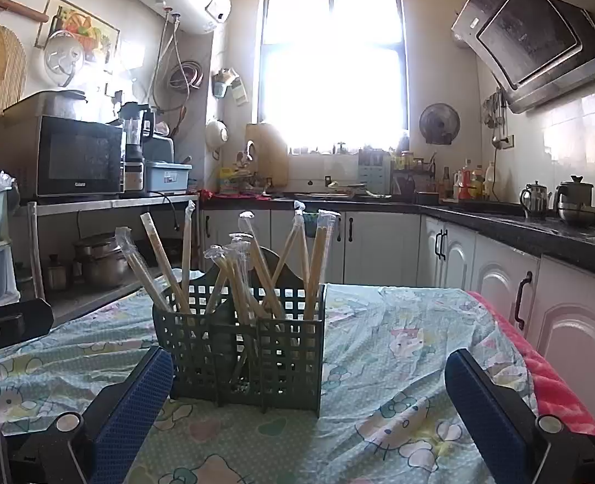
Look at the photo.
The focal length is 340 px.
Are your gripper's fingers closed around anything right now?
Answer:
No, there is nothing held between my gripper's fingers.
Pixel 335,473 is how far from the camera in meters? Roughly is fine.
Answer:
0.2 m
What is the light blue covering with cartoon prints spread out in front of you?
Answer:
A tablecloth
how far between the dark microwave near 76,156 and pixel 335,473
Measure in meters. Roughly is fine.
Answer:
1.2 m
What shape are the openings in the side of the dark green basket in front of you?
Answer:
The openings are mostly rectangular, forming a grid.
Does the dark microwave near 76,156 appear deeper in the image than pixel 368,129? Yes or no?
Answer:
no
